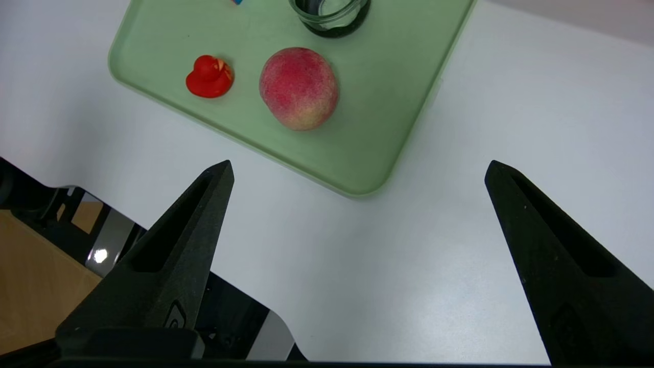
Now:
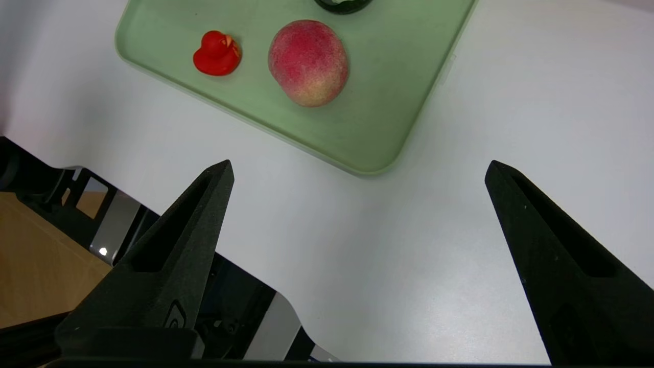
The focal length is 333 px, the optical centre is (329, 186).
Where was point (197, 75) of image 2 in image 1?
[190, 97]
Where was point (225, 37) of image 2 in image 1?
[217, 61]
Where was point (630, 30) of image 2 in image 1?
[609, 57]
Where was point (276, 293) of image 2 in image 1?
[269, 311]
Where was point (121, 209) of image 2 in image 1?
[116, 226]
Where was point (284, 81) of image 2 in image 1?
[275, 108]
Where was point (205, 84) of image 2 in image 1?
[198, 106]
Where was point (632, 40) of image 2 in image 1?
[611, 67]
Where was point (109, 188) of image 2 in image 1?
[104, 204]
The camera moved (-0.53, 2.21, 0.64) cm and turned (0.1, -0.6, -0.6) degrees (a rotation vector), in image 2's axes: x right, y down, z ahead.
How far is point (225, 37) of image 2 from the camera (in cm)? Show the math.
Same point in image 1: (217, 61)
Lens distortion: small
Without the rotation = (217, 61) rotated by (-0.1, 0.6, 0.6) degrees = (222, 61)
Disparity in y = 61 - 37 = 24 px
Pixels from centre = 61 - 186 = -125 px
Depth = (focal length * move down - pixels from centre * move ahead) / disparity = (333 * 2.21 - (-125) * 0.64) / 24 = (735.93 - (-80)) / 24 = 815.93 / 24 = 34.0 cm
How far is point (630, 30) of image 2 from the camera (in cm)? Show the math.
Same point in image 1: (609, 57)
Lens distortion: small
Without the rotation = (609, 57) rotated by (-0.1, 0.6, 0.6) degrees = (616, 59)
Disparity in y = 59 - 30 = 29 px
Pixels from centre = 59 - 186 = -127 px
Depth = (focal length * move down - pixels from centre * move ahead) / disparity = (333 * 2.21 - (-127) * 0.64) / 29 = (735.93 - (-81.28)) / 29 = 817.21 / 29 = 28.2 cm
